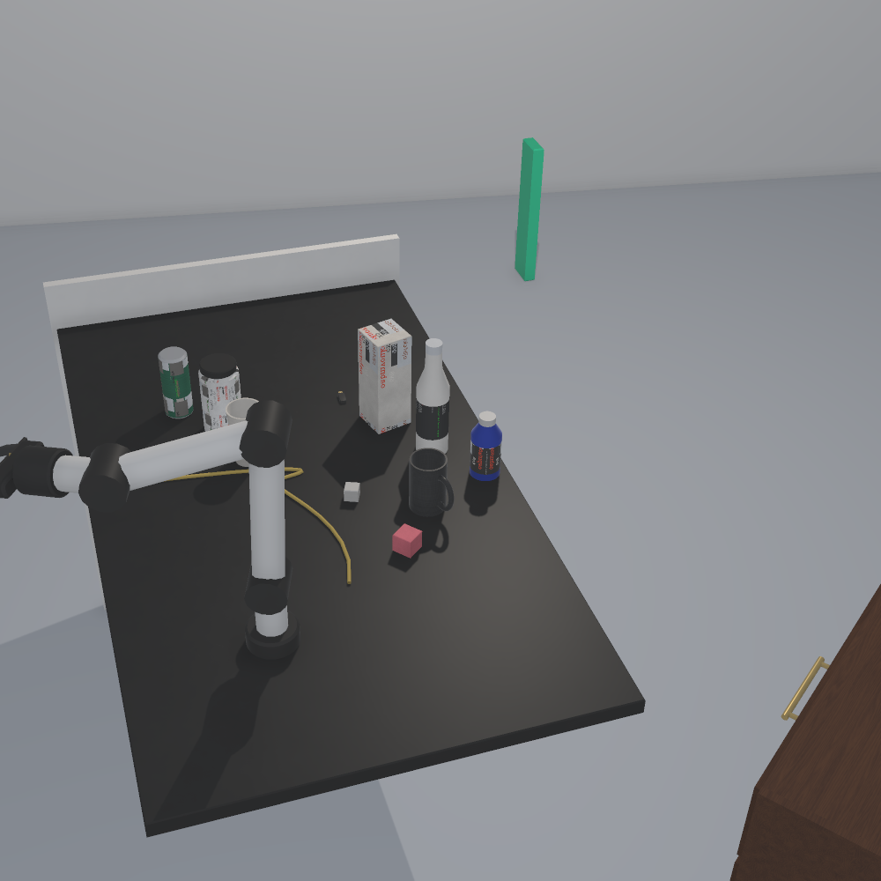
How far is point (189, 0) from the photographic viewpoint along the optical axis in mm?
4400

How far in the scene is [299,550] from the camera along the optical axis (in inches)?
85.39

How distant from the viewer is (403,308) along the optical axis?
2797 millimetres

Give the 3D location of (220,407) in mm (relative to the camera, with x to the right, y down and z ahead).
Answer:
(-401, -60, 2361)

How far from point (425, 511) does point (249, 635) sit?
1.376 ft

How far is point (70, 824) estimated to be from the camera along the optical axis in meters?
2.688

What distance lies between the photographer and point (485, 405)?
154.30 inches

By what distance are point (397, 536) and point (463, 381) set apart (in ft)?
6.253

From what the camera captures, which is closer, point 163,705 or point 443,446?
point 163,705

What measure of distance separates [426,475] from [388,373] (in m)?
0.262

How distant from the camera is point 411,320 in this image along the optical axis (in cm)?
276.0

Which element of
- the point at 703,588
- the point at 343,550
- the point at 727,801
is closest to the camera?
the point at 343,550

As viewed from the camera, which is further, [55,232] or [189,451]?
[55,232]

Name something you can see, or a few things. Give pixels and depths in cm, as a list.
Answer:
- block (407, 540): 214.1 cm
- bottle (433, 401): 230.3 cm

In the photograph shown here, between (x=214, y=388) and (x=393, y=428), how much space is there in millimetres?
345

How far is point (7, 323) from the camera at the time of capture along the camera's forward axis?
166.60 inches

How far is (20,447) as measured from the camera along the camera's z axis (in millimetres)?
1790

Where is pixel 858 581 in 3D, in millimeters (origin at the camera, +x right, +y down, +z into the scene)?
(1076, 364, 3329)
